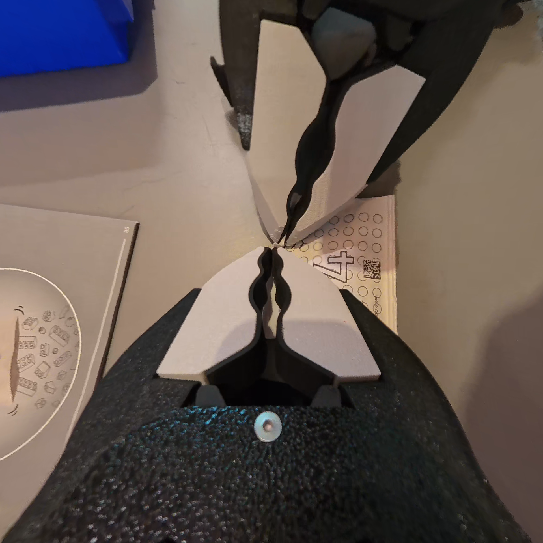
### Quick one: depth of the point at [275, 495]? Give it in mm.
40 millimetres

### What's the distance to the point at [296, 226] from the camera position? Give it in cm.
12.5 centimetres

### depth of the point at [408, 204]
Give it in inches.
6.0 inches

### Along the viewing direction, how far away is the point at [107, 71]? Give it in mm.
169 millimetres

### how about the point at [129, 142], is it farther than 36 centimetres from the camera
no

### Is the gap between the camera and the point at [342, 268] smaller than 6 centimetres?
no

